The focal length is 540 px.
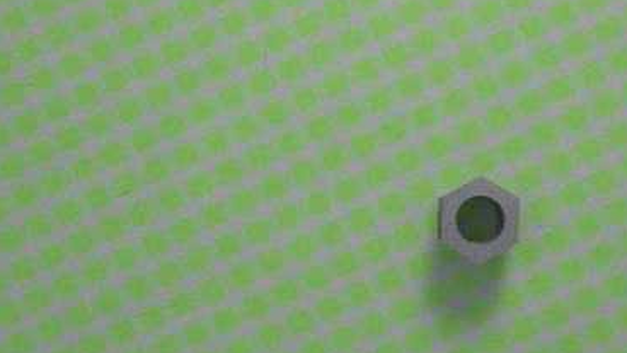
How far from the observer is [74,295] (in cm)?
25.9

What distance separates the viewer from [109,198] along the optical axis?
10.19 inches

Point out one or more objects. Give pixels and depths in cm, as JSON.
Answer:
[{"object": "nut", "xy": [503, 225], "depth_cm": 21.7}]

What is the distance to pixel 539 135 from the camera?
232mm

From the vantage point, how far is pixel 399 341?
0.773ft

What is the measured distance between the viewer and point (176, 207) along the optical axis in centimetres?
25.4

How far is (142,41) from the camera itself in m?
0.261

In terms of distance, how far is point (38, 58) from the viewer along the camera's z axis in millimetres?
267

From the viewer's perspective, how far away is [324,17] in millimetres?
249
